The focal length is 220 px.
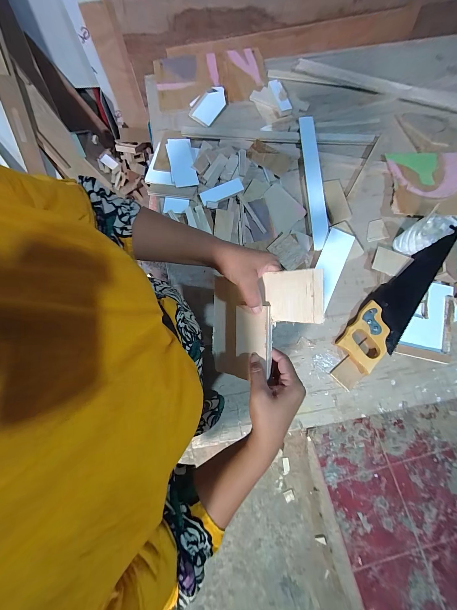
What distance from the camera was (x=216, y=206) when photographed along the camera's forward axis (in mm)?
609

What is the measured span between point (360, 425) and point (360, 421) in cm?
1.7

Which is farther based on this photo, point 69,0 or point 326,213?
point 69,0

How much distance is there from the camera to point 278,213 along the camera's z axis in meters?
0.618

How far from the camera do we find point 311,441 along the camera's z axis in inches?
39.70

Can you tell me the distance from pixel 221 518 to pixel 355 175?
821 millimetres

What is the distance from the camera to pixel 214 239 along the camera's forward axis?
1.094 ft

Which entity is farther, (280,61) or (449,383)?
(280,61)

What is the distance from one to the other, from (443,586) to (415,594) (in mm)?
112

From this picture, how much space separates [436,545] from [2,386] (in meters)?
1.512

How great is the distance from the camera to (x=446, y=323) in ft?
1.745

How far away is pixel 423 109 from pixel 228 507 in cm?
109.8

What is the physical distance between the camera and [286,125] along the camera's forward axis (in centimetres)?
67.6

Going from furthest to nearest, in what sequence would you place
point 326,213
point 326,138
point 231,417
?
1. point 326,138
2. point 326,213
3. point 231,417

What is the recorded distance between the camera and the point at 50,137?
1.120m

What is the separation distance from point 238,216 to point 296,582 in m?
1.500

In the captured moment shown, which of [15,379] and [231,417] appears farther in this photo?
[231,417]

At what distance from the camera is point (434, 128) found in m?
0.662

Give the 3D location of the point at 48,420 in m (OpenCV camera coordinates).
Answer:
(-0.113, 0.072, 0.141)

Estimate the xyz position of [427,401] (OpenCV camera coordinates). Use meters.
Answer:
(0.451, 0.218, 0.509)

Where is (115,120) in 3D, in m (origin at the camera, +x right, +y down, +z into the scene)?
(-0.609, -0.996, 1.211)

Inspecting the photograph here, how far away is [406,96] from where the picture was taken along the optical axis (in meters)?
0.690

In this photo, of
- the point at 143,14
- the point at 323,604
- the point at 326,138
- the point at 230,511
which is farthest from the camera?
the point at 323,604
